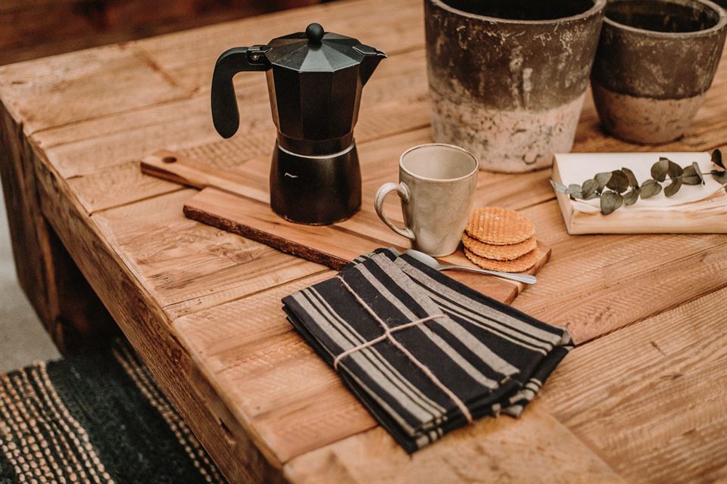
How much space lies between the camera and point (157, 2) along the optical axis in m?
2.51

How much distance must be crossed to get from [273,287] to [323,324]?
124mm

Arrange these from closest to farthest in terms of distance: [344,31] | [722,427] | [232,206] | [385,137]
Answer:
[722,427] → [232,206] → [385,137] → [344,31]

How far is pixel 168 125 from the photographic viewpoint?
1.20 meters

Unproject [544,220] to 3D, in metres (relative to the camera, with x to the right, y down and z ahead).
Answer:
(0.24, -0.03, 0.99)

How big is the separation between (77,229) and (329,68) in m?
0.46

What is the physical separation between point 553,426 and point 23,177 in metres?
1.01

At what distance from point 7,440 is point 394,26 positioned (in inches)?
43.5

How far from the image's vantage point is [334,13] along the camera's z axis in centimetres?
162

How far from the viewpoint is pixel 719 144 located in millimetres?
1159

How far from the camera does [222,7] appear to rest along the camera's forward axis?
2645 mm

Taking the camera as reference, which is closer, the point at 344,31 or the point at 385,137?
the point at 385,137

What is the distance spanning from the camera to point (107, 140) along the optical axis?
1.15 meters

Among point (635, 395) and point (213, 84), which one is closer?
point (635, 395)

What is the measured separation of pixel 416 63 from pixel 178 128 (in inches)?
20.0

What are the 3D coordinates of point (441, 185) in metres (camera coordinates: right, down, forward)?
(0.09, -0.06, 0.82)

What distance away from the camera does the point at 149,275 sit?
87 centimetres

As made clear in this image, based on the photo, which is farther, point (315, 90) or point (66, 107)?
point (66, 107)

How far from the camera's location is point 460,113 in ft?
3.49

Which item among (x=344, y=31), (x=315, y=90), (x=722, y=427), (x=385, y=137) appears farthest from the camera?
(x=344, y=31)

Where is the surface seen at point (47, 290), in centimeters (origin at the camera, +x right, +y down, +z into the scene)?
(-61, 9, 142)

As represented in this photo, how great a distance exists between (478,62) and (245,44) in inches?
24.0

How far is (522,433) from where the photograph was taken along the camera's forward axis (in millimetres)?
664
